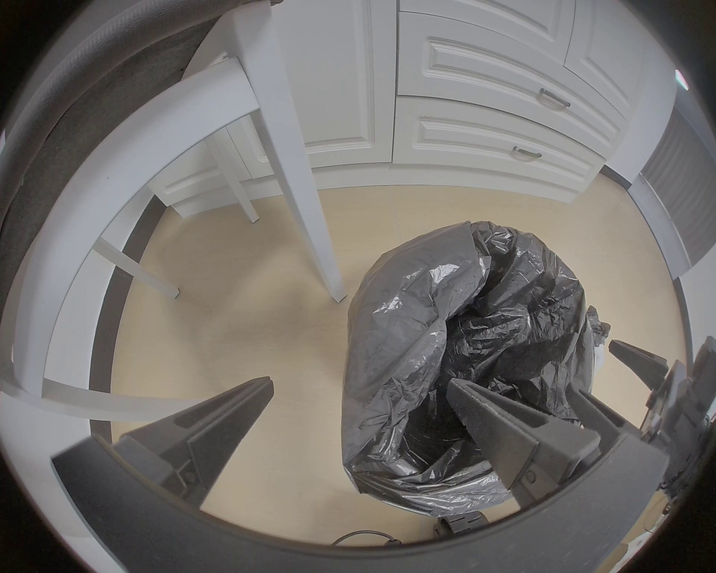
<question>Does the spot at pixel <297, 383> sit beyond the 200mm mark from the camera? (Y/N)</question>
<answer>Y</answer>
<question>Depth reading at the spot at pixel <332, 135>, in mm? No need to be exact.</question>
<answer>390</answer>
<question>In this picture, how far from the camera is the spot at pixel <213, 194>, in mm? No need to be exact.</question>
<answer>514</answer>
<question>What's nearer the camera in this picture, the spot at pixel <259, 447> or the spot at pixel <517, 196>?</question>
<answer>spot at pixel <259, 447></answer>
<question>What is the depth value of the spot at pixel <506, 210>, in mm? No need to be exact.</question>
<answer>487</answer>
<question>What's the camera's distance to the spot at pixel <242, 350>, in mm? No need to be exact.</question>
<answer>367</answer>
